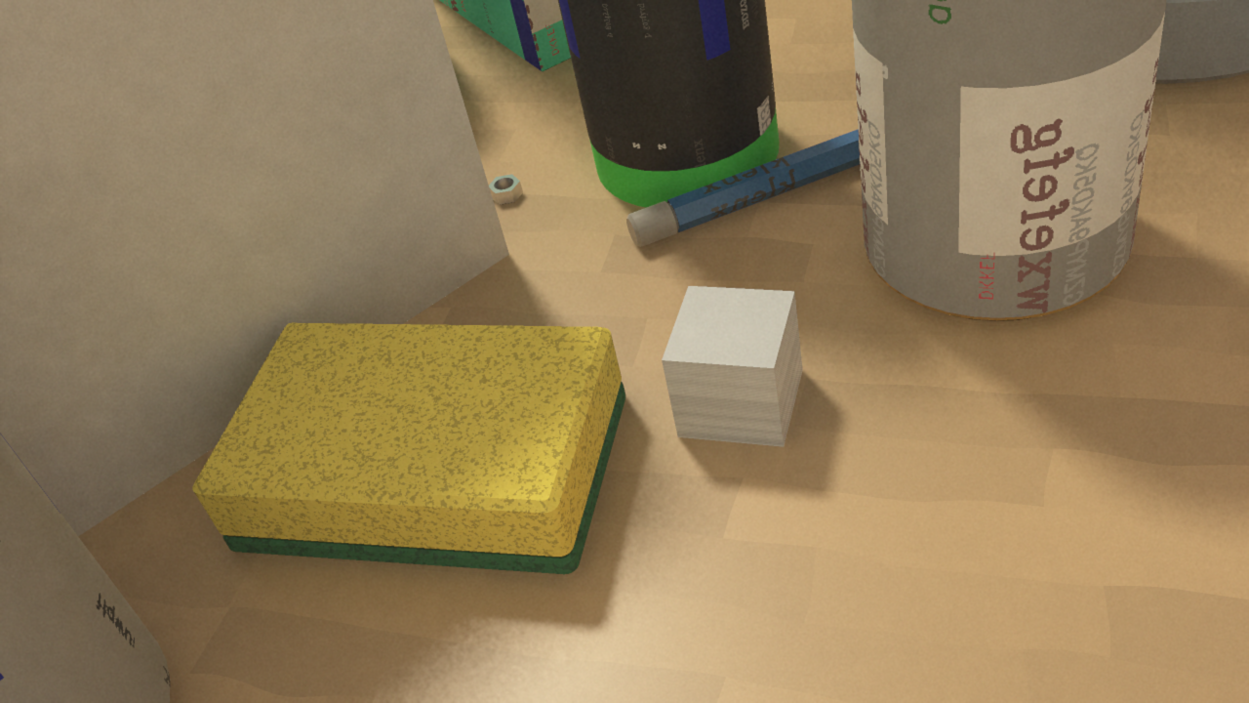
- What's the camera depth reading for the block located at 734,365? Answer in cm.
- 30.0 cm
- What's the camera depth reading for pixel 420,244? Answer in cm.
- 36.9 cm
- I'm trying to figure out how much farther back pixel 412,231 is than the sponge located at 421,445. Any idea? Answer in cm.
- 6.4 cm
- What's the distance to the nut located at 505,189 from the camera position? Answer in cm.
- 41.3 cm
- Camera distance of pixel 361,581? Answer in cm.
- 30.8 cm
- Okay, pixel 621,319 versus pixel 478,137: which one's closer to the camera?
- pixel 621,319
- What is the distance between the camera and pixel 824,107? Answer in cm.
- 42.5 cm
